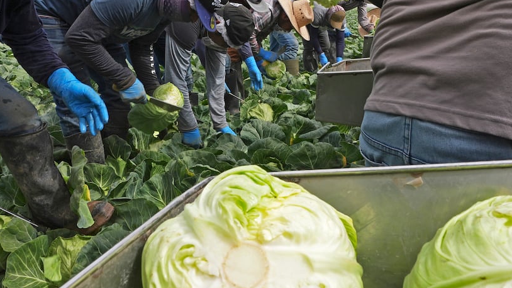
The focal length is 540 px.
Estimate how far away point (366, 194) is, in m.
0.689
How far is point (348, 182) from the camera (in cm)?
69.4
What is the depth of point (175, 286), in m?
0.547
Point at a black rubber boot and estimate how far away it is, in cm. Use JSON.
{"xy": [46, 182], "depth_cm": 146.4}
